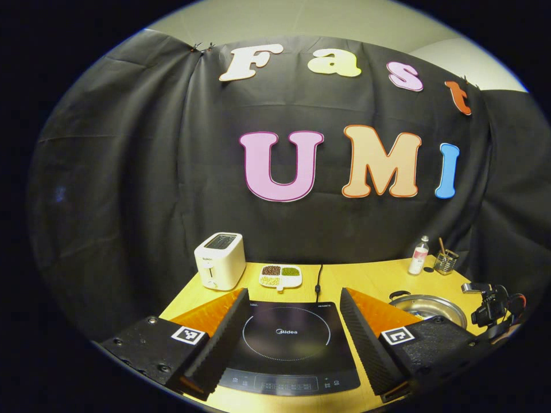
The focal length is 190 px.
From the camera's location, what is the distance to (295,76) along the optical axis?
21.27 inches

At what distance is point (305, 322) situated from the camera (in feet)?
1.137

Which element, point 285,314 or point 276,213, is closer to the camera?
point 285,314

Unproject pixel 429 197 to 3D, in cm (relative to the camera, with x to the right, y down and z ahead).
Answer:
(65.3, -5.2, 57.6)

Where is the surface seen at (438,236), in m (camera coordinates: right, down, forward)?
(0.782, 0.160, 0.613)

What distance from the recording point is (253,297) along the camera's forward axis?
51.4 centimetres

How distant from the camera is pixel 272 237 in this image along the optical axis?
0.720 metres

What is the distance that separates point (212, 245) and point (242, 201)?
0.735 ft

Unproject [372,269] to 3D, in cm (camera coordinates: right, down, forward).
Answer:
(39.8, 29.9, 64.4)

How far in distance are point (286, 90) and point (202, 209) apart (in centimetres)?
63.1

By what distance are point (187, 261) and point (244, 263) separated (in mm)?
302

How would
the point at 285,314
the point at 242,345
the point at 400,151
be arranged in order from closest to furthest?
1. the point at 242,345
2. the point at 285,314
3. the point at 400,151

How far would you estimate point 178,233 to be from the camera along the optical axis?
0.721 metres

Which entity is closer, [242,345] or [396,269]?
[242,345]

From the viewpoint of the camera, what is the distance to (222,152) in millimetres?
666

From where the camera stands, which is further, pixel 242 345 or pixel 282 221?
pixel 282 221

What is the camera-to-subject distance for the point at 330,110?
1.826 feet

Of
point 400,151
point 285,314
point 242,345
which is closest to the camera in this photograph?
point 242,345

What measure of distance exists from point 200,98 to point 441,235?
52.83 inches

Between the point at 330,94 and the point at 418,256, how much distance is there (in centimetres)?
77.1

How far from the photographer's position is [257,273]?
66.3cm

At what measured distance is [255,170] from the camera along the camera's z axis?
0.665 m

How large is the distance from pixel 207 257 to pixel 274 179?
1.262ft
